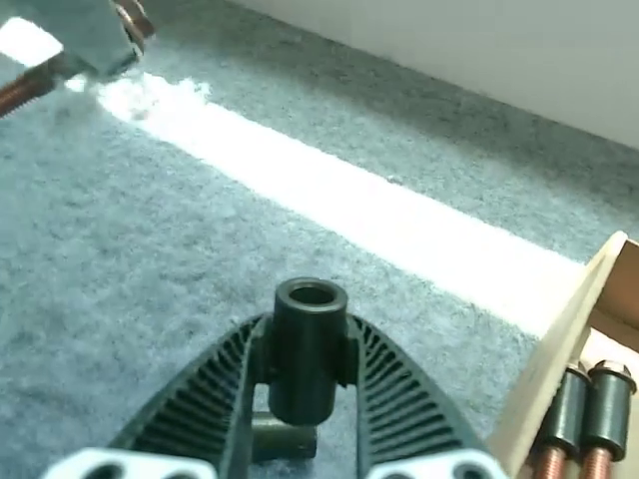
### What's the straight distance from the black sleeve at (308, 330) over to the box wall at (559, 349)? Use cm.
11.7

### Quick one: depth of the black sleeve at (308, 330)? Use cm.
11.2

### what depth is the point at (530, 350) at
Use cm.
23.6

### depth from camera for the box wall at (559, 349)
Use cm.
17.7

